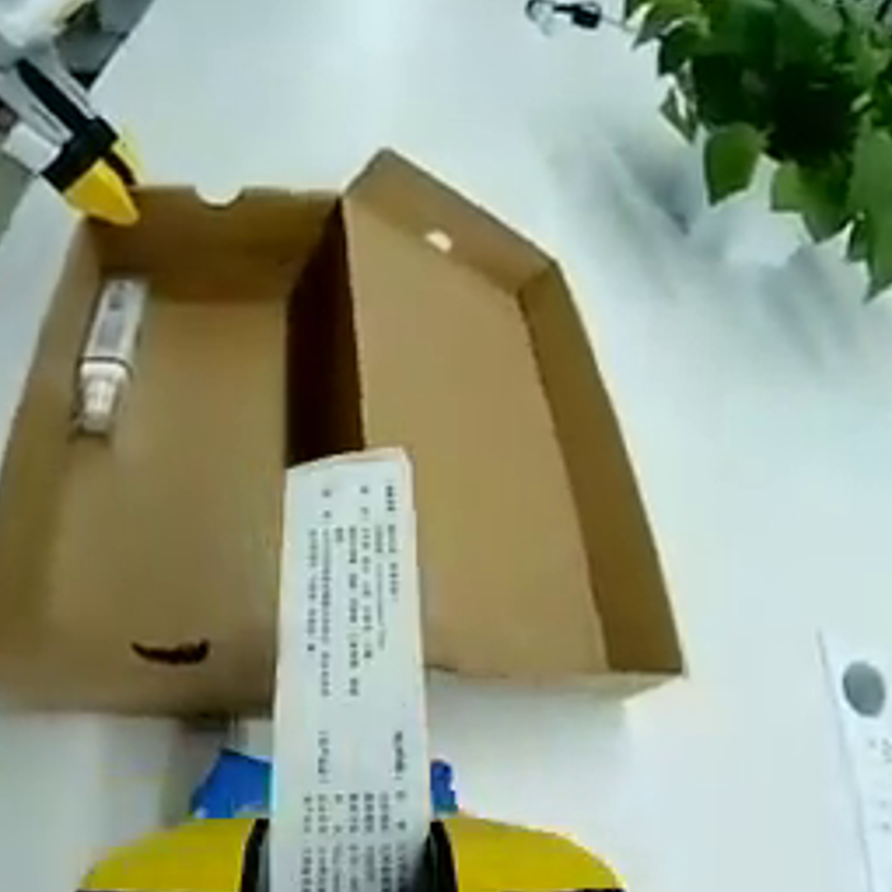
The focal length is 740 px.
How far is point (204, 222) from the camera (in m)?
0.427
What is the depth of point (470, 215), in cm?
44.3
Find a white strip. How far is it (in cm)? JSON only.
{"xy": [351, 792], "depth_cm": 11.6}
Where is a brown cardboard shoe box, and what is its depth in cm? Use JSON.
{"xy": [372, 316], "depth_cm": 36.8}
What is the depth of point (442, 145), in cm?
66.2
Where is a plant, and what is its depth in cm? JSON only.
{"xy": [785, 71], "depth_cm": 43.1}
